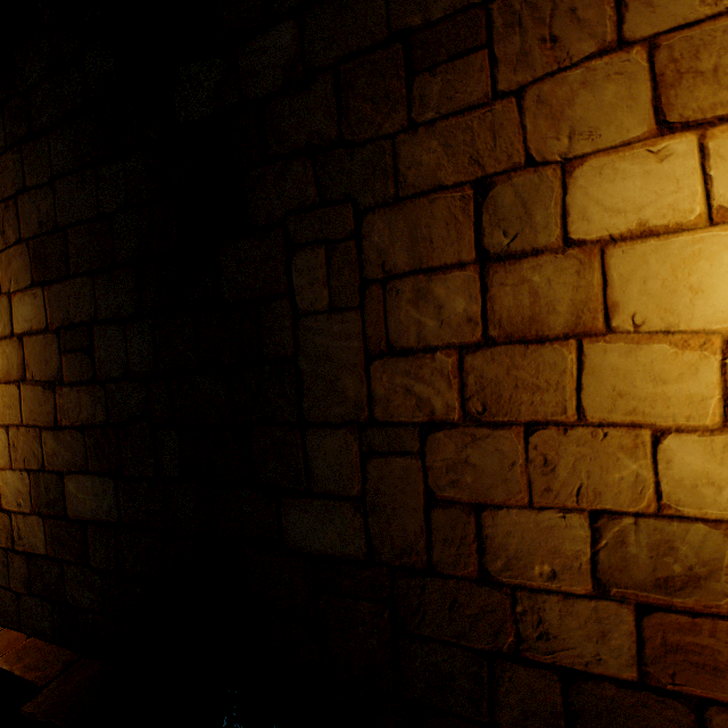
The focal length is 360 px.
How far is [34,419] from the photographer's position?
105 inches

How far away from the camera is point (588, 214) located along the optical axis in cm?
135

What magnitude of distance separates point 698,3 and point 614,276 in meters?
0.91

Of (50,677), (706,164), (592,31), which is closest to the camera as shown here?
(706,164)

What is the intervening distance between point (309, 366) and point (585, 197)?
1.34 metres

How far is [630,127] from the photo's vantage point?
1.29 meters

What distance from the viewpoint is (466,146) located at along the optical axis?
149 centimetres

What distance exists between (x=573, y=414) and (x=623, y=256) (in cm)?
60

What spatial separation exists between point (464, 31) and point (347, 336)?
1.34 metres

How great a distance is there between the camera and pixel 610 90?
4.30 ft

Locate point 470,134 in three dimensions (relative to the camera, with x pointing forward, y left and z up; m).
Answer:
(1.49, -0.43, 0.94)

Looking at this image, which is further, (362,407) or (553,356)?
(362,407)

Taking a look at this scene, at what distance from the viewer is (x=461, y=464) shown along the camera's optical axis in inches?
61.5

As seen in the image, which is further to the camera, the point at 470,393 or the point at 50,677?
the point at 50,677

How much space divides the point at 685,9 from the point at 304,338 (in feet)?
6.03

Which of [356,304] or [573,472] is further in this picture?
[356,304]

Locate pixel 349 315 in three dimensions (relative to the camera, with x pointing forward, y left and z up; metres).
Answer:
(1.74, 0.07, 0.23)

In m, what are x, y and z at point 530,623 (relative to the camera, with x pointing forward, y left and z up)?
(1.50, -0.69, -1.07)

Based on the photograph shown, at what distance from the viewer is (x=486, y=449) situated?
1.52m

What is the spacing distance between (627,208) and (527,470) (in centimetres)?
104

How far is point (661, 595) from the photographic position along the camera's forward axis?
1324mm

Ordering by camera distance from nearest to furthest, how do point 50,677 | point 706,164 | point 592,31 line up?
point 706,164
point 592,31
point 50,677

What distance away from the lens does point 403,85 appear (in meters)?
1.59
